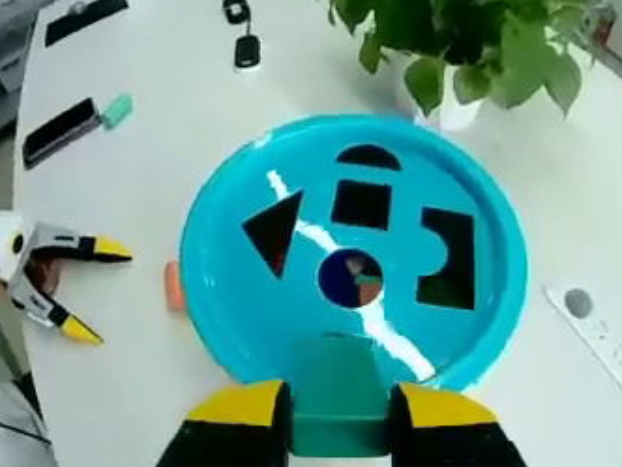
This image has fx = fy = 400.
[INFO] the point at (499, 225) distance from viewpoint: 0.220 m
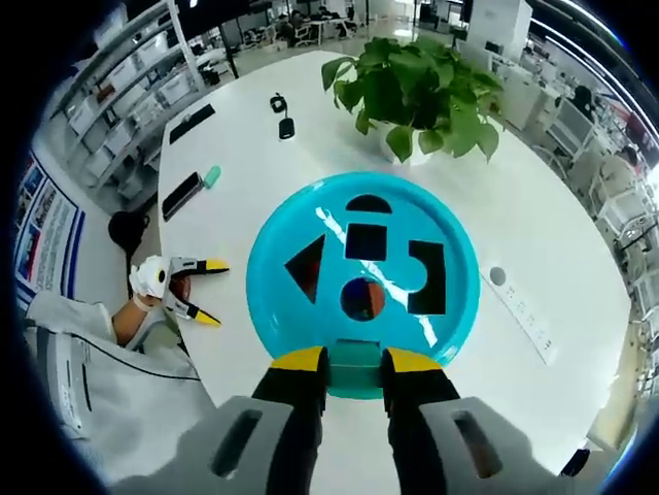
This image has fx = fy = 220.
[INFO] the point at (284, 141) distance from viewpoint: 0.542 m
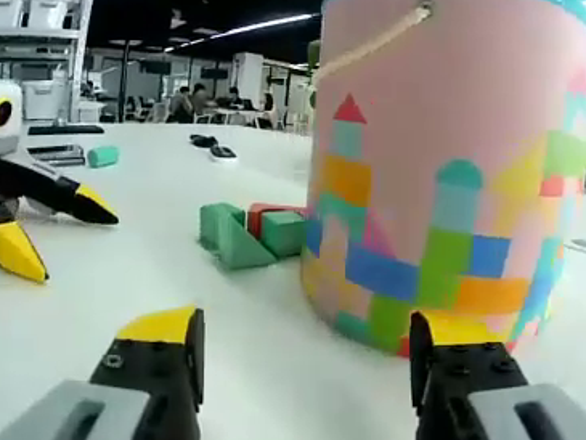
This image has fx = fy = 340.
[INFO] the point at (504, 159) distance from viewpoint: 0.120 m
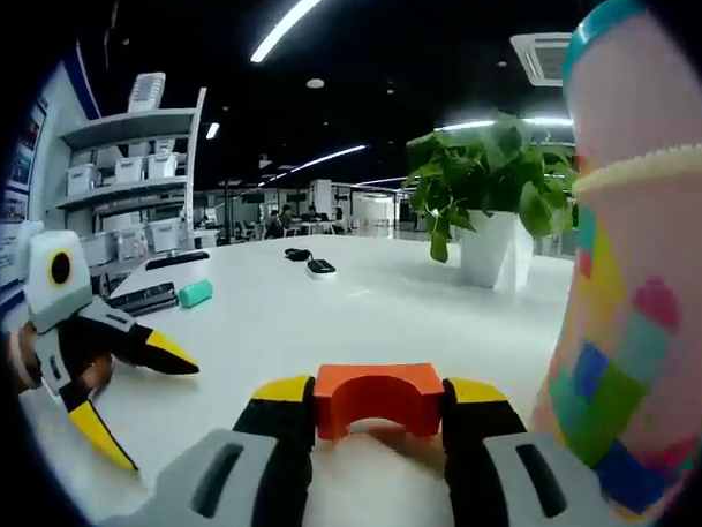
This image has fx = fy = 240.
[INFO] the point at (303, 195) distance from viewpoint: 5.767 m
